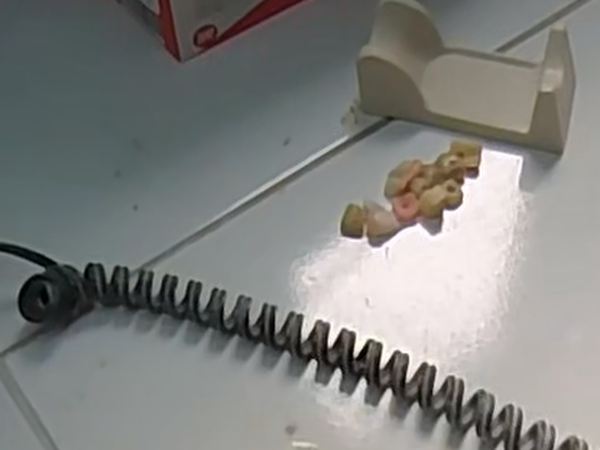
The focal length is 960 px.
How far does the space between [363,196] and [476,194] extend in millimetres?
47

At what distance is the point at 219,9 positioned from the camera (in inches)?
17.12

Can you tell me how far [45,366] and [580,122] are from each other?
0.24 metres

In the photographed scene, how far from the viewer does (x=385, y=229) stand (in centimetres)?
38.4

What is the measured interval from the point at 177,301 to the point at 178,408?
0.04m

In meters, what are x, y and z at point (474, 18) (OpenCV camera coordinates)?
(0.086, -0.102, 0.468)

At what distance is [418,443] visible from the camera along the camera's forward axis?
336mm

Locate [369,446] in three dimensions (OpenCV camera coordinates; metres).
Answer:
(0.024, 0.075, 0.335)

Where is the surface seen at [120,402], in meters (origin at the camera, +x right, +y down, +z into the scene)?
(-0.064, 0.063, 0.350)

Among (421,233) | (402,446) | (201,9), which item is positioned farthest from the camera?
(201,9)

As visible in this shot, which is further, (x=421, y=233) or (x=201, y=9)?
(x=201, y=9)

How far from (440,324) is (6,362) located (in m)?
0.16

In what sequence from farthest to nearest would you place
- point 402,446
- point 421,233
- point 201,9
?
point 201,9
point 421,233
point 402,446

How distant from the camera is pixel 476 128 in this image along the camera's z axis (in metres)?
0.41

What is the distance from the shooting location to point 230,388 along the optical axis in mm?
350

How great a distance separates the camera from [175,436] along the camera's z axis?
342 mm

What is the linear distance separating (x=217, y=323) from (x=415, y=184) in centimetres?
9.9

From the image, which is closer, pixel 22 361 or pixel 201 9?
pixel 22 361

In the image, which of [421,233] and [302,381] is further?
[421,233]

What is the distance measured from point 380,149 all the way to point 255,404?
0.417ft

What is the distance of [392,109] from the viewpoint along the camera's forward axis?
0.41 metres

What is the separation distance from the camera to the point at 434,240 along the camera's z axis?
0.39 metres

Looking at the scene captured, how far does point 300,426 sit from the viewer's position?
0.34 metres
